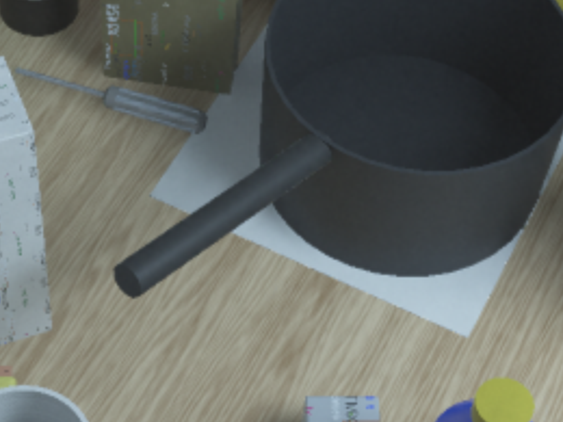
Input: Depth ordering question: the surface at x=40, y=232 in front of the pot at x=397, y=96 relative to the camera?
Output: Yes
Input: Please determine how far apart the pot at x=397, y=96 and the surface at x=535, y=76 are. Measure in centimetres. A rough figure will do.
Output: About 10 centimetres
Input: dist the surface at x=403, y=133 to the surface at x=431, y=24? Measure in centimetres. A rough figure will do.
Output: About 8 centimetres
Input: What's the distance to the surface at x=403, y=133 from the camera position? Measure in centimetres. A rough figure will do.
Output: About 113 centimetres
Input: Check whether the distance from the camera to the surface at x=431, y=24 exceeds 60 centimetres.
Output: Yes
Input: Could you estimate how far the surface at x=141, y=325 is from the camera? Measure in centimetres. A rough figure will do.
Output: About 103 centimetres
